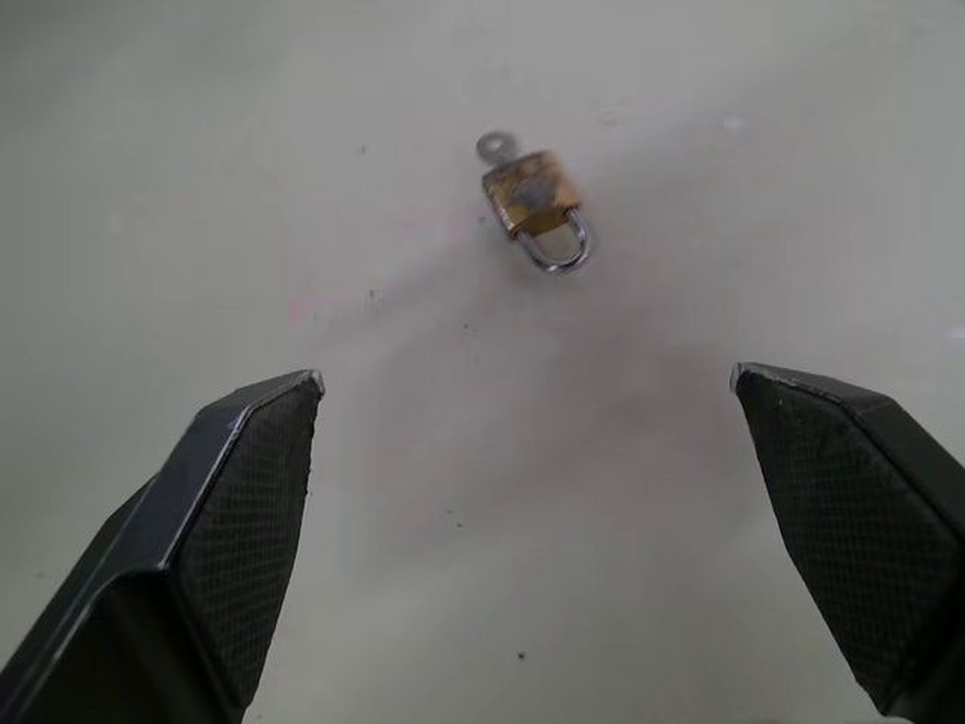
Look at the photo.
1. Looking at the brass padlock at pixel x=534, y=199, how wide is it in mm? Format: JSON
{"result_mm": 23}
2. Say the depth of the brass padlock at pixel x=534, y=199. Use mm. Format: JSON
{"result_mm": 169}
